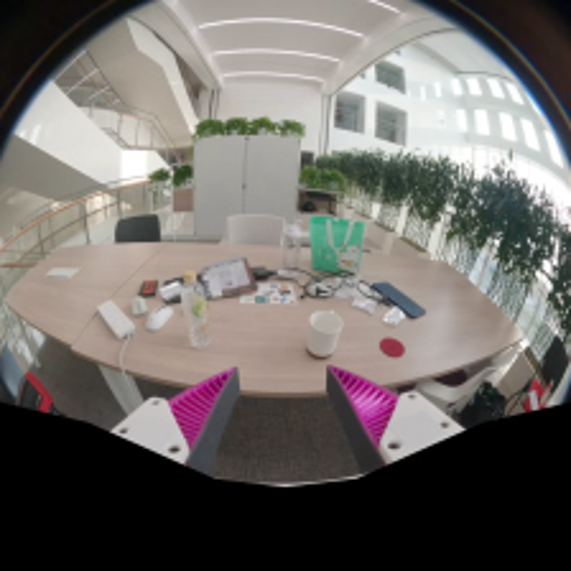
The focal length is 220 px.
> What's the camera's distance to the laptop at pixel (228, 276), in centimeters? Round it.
92 cm
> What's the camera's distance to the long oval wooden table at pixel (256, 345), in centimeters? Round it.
62 cm
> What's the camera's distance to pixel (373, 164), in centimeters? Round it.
382 cm
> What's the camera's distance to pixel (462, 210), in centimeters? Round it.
210 cm
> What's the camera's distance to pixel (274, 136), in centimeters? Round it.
270 cm
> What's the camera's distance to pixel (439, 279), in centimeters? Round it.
115 cm
